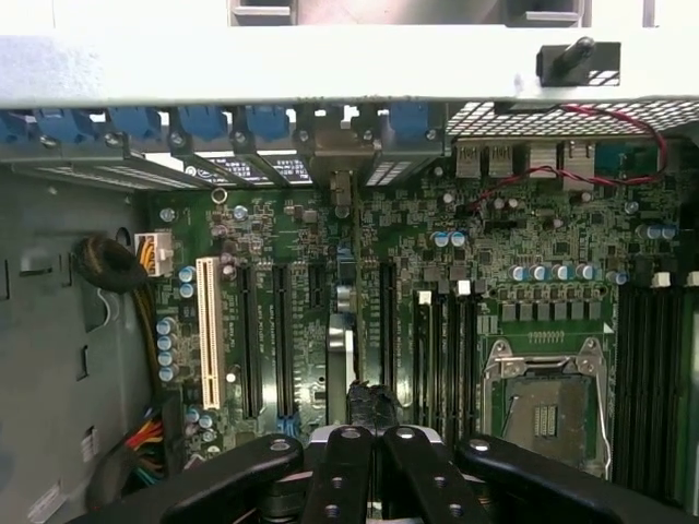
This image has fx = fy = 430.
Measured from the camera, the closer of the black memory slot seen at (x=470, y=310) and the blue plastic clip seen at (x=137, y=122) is the blue plastic clip.
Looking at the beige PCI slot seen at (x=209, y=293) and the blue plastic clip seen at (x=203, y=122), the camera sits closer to the blue plastic clip.
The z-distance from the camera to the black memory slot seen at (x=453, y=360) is 255 millimetres.
